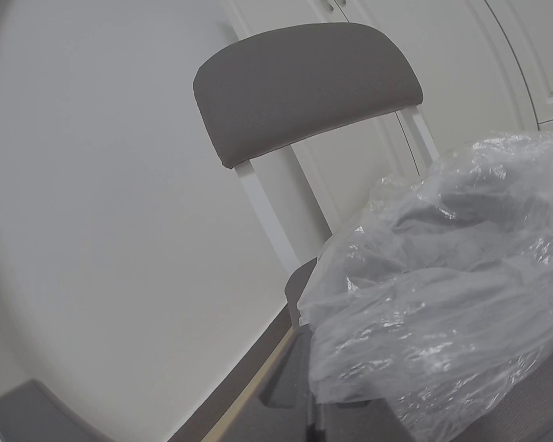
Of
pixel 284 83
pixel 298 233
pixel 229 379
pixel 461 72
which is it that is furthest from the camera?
pixel 298 233

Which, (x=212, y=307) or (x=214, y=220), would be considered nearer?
(x=212, y=307)

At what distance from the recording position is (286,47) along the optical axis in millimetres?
265

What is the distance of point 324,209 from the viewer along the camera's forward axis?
794mm

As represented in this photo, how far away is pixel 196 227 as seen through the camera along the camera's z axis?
2.264 feet

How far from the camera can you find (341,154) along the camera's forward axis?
0.664 meters

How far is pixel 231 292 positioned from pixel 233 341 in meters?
0.176

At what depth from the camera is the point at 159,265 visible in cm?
58.2

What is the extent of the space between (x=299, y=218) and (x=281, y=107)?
80.4 centimetres

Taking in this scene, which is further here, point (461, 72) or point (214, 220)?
point (214, 220)

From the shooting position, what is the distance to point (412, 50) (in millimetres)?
384

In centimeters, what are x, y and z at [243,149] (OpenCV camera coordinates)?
(-4.7, -9.7, 27.3)

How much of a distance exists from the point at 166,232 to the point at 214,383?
508 mm

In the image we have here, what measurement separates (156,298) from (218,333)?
22.9 cm

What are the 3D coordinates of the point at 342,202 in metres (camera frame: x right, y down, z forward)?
(0.245, -0.072, 0.740)

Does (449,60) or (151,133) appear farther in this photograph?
(151,133)

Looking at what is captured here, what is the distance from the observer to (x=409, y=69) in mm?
280

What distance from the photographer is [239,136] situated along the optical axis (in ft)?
0.874

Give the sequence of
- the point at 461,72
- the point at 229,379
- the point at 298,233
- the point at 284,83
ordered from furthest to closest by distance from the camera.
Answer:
the point at 298,233
the point at 229,379
the point at 461,72
the point at 284,83

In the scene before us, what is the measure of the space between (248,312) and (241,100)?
0.689 m

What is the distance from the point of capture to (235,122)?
264 mm

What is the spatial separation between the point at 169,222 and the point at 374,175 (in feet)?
2.239

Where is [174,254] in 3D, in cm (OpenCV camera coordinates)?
(-32.2, 10.2, 62.1)
